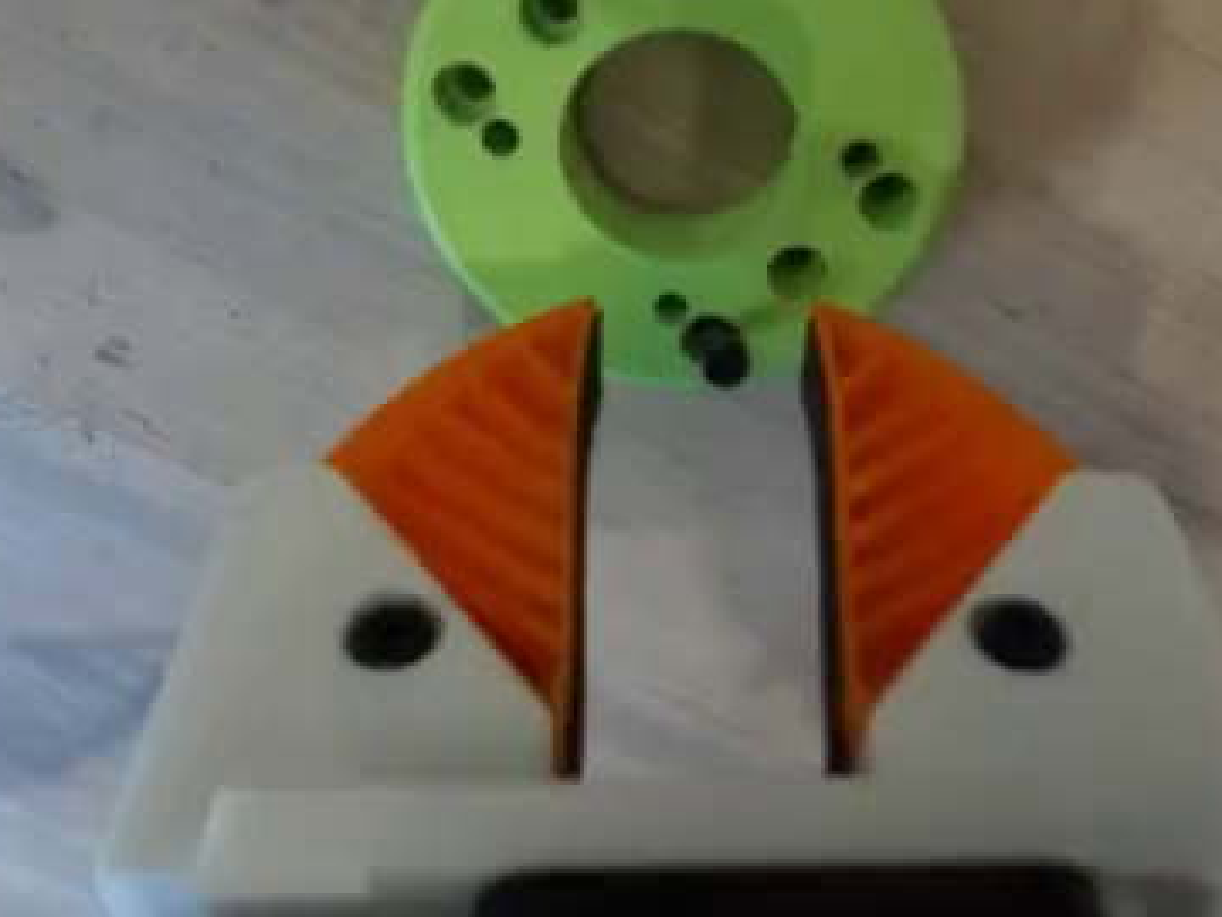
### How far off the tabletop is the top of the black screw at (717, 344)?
0.024 m.

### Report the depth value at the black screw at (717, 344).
0.212 m.

